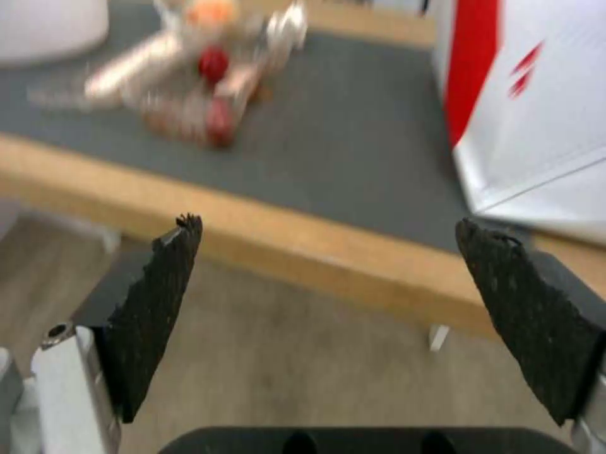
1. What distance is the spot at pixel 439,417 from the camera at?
It's 35.6 in away.
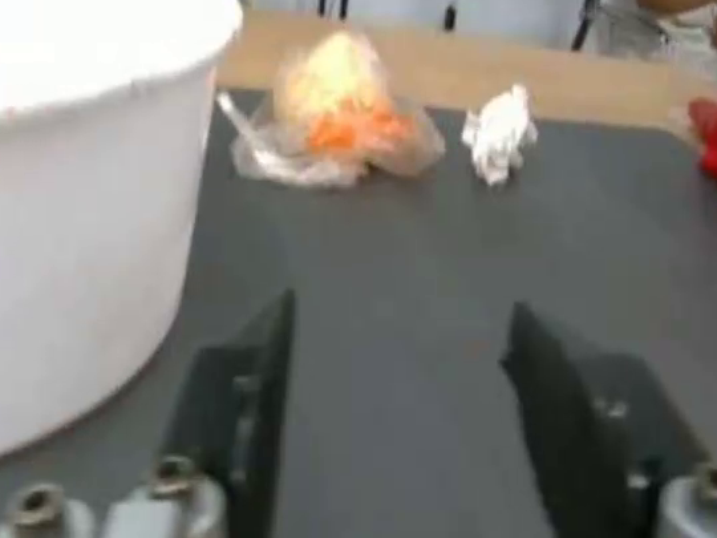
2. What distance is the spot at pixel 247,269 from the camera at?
It's 11.9 in away.
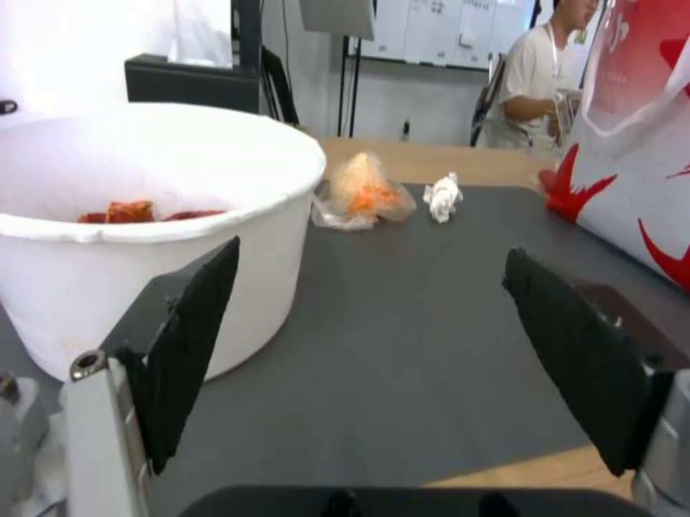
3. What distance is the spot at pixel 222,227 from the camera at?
It's 6.5 in away.
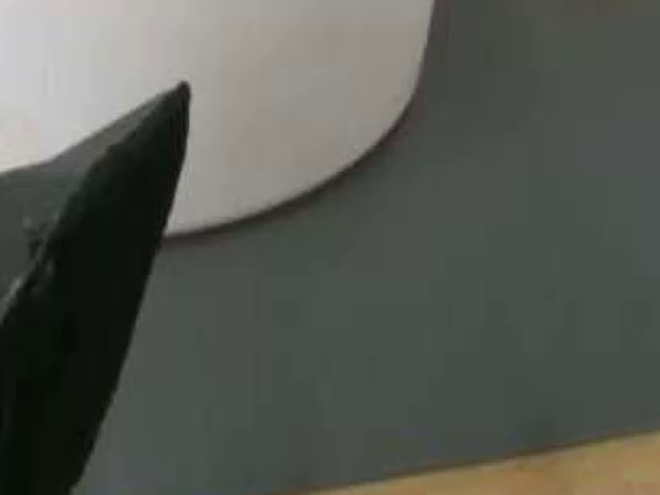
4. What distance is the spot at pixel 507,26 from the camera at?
It's 12.3 in away.
